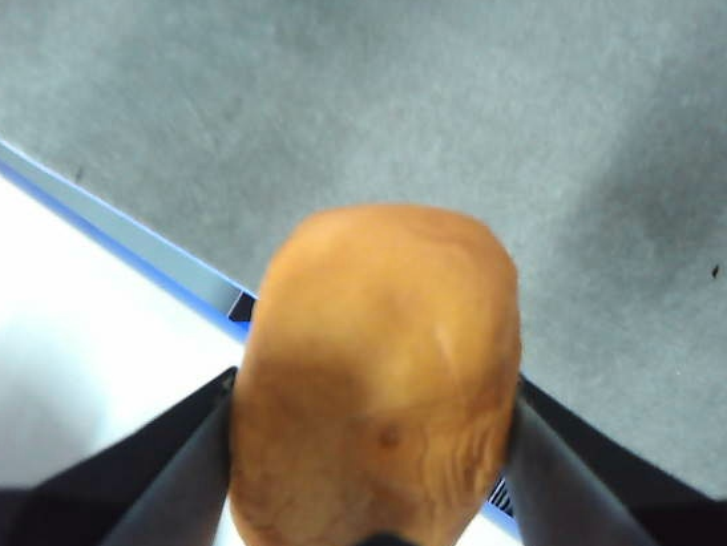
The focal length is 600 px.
<question>Would the spot at pixel 618,283 be farther from the viewpoint than the spot at pixel 633,464? Reply YES or NO.</question>
<answer>YES.</answer>
<question>Of the spot at pixel 444,477 and the spot at pixel 459,125, which one is farther from the camera?</question>
<answer>The spot at pixel 459,125 is farther.</answer>
<question>Need depth of the spot at pixel 93,387 from the camera.</question>
<answer>Approximately 14.4 inches.</answer>
